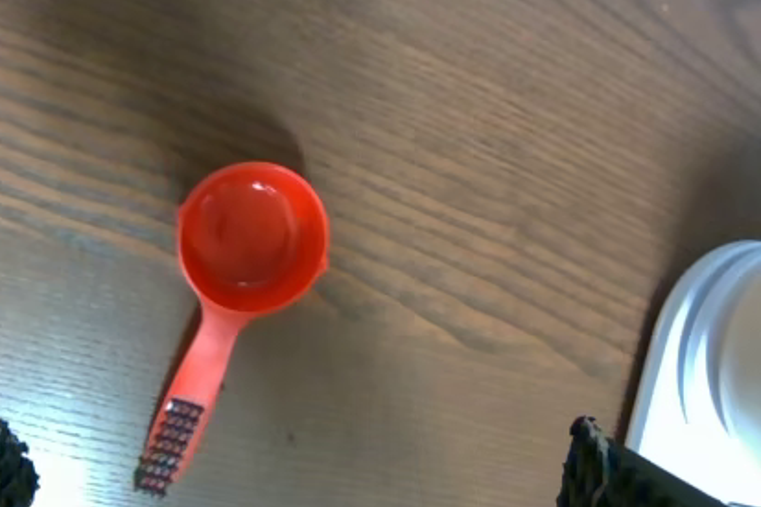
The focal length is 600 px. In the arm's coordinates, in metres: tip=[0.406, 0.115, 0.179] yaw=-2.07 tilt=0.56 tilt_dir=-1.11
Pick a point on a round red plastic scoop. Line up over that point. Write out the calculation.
Round red plastic scoop: pixel (253, 220)
Spot straight below the gripper: (161, 324)
Error right in the picture ≈ 0.039 m
Error up in the picture ≈ 0.047 m
Picture right, in the arm's axes = (cos(yaw), sin(yaw)) = (cos(-2.07), sin(-2.07)) = (-0.479, -0.878)
Picture up, in the arm's axes = (-sin(yaw), cos(yaw)) = (0.878, -0.479)
Move = error right * picture right + error up * picture up = 0.039 * (-0.479, -0.878) + 0.047 * (0.878, -0.479) = (0.023, -0.057) m
Target = tip + move = (0.406, 0.115) + (0.023, -0.057) = (0.429, 0.058) m
Distance to move = sqrt(0.023^2 + (-0.057)^2) = 0.061 m
Lined up before the move (within 0.02 m)? 0.061 >= 0.02, so no
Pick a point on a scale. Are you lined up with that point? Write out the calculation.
Scale: pixel (679, 437)
Spot straight below the gripper: (161, 324)
Error right in the picture ≈ 0.295 m
Error up in the picture ≈ -0.075 m
Picture right, in the arm's axes = (cos(yaw), sin(yaw)) = (cos(-2.07), sin(-2.07)) = (-0.479, -0.878)
Picture up, in the arm's axes = (-sin(yaw), cos(yaw)) = (0.878, -0.479)
Move = error right * picture right + error up * picture up = 0.295 * (-0.479, -0.878) + (-0.075) * (0.878, -0.479) = (-0.207, -0.223) m
Target = tip + move = (0.406, 0.115) + (-0.207, -0.223) = (0.199, -0.108) m
Distance to move = sqrt((-0.207)^2 + (-0.223)^2) = 0.304 m
Lined up (within 0.02 m)? 0.304 >= 0.02, so no
